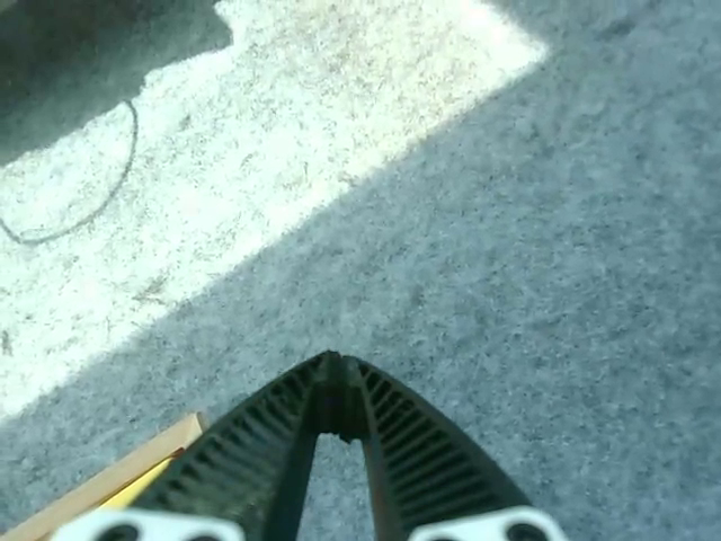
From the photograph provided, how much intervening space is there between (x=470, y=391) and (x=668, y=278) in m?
0.073

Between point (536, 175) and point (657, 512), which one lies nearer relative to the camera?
point (657, 512)

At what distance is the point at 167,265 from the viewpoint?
0.225m

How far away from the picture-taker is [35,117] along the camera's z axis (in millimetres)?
284

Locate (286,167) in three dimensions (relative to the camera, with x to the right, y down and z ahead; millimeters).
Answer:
(-38, -45, 222)

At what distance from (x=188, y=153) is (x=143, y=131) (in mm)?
34

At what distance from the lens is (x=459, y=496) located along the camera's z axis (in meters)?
0.083

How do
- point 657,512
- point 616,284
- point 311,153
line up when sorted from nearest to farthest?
point 657,512 < point 616,284 < point 311,153

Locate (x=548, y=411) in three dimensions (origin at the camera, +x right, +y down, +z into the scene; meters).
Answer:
(0.055, 0.045, 0.162)

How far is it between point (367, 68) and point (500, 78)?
5.9 cm

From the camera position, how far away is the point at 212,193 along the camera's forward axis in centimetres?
23.0

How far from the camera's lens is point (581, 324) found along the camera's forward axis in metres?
0.166

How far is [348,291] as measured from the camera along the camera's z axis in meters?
0.194

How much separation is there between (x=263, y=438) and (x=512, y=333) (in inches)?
3.99

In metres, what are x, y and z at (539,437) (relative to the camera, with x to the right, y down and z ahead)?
(0.052, 0.053, 0.162)

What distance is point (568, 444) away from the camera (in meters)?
0.159

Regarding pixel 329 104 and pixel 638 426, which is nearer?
pixel 638 426

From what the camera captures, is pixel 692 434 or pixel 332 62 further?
pixel 332 62

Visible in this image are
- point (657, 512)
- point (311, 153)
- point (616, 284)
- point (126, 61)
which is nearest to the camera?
point (657, 512)

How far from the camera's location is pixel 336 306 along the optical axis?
0.635ft

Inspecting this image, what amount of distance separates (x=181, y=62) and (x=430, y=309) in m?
0.188

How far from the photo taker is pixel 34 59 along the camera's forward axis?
0.984ft

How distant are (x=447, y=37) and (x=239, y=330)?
0.150 m
